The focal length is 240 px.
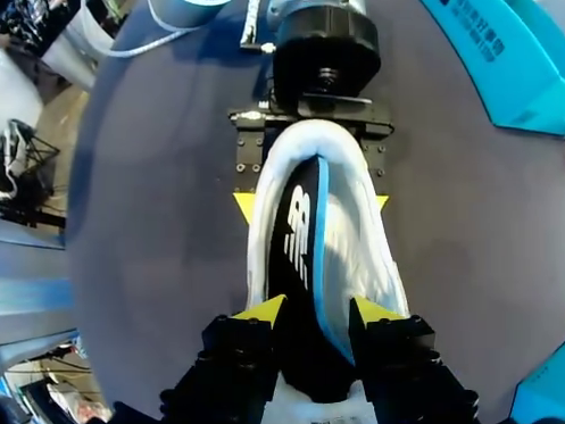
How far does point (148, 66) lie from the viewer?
282 millimetres

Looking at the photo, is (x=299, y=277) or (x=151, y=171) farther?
(x=151, y=171)

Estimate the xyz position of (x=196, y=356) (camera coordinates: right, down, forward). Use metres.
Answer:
(-0.098, 0.152, 0.211)

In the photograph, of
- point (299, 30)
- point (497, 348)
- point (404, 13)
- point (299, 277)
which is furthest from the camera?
point (404, 13)

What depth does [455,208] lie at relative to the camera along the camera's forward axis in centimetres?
21.1

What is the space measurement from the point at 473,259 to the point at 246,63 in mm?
364

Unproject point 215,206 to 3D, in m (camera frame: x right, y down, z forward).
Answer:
(-0.068, -0.005, 0.234)

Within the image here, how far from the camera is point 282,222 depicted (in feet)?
0.517

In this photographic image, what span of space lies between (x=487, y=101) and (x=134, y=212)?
48.4 cm

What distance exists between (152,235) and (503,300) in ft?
1.378

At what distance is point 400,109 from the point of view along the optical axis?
0.235m

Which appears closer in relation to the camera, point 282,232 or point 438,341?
point 282,232

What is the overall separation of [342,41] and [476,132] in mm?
251

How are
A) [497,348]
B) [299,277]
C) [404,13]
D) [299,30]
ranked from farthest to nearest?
[404,13] > [497,348] > [299,277] > [299,30]

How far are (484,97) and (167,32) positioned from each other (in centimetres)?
52.3

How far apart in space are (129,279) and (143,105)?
22.3 cm

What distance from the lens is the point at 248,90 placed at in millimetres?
255

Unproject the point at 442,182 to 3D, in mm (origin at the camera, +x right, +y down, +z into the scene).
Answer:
(173, -33, 217)

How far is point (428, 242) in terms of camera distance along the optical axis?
0.209 meters

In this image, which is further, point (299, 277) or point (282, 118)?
point (282, 118)

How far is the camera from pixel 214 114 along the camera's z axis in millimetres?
253

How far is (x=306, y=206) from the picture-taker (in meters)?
0.143

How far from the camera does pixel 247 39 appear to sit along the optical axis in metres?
0.173
